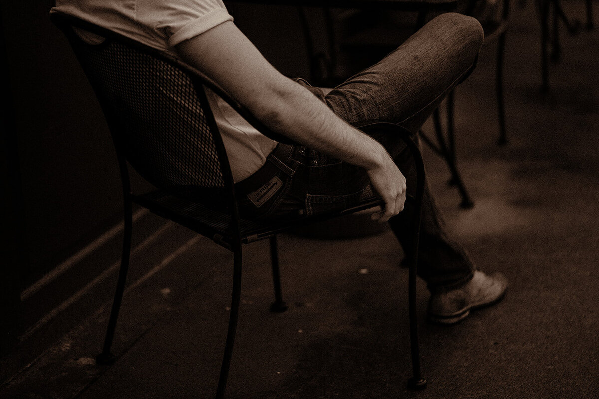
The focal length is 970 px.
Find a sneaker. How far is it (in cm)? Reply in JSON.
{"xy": [466, 298], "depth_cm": 277.9}
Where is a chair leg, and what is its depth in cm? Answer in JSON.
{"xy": [412, 272], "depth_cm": 245.0}
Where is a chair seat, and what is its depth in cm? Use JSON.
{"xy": [222, 220], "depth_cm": 232.9}
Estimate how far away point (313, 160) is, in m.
2.222
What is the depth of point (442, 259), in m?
2.732
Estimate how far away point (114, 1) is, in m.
2.016
